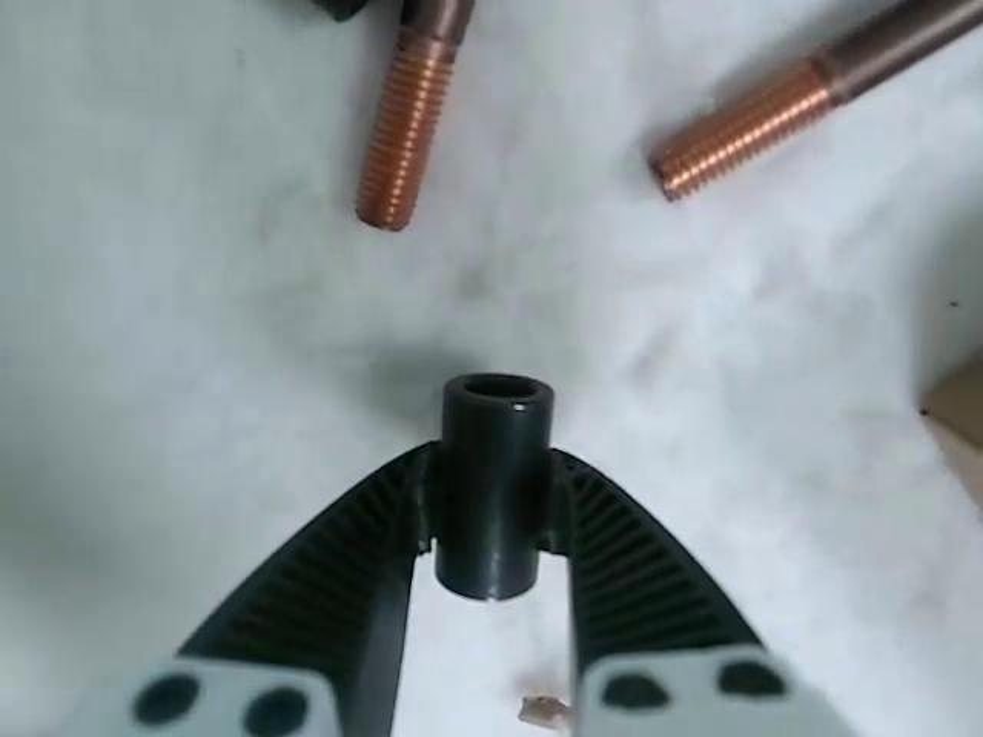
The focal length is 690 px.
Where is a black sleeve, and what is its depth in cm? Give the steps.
Position in the image: (495, 407)
Edges: (485, 600), (501, 373)
Apparent size = √((501 - 485)² + (600 - 373)²) = 228 px
Physical size ≈ 4.1 cm
Depth = focal length × physical size / apparent size = 690 × 4.1 / 228 = 12.4 cm
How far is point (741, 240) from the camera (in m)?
0.127
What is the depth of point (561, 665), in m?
0.172
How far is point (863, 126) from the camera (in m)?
0.121
